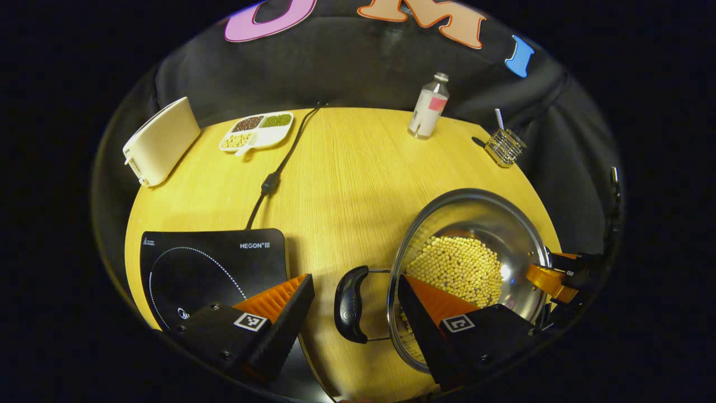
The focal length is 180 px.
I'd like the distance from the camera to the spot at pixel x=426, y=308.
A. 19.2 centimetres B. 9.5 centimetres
B. 9.5 centimetres
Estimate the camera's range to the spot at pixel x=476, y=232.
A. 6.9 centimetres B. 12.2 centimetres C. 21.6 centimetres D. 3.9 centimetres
C. 21.6 centimetres
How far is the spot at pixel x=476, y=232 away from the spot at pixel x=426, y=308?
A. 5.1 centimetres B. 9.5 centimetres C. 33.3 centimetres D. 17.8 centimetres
D. 17.8 centimetres
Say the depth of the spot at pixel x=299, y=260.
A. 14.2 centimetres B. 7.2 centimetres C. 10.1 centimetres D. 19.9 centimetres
D. 19.9 centimetres
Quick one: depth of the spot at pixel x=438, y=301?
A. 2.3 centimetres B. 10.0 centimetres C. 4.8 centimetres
B. 10.0 centimetres
